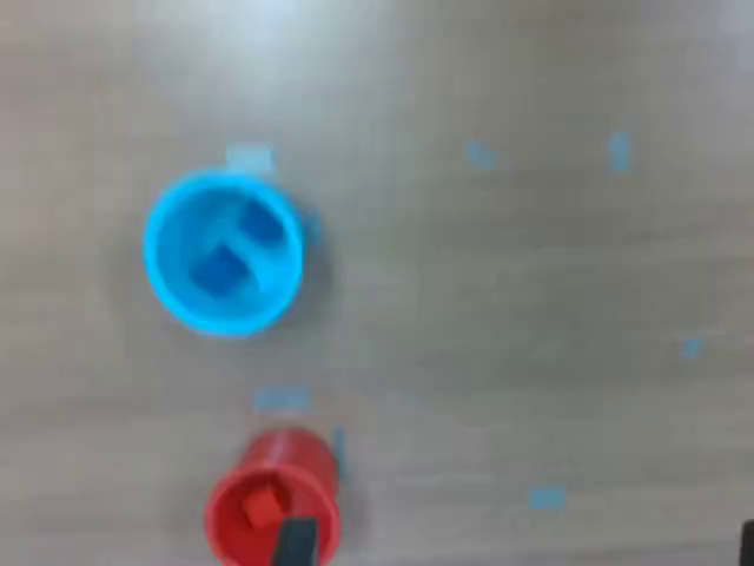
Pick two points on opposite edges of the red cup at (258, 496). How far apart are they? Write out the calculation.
Real size ≈ 8.5 cm
Edge pixels: (210, 497), (336, 495)
Size in the image = √((336 - 210)² + (497 - 495)²) = 126 px
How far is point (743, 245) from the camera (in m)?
0.504
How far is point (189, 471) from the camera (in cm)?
57.0
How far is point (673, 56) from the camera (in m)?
0.470
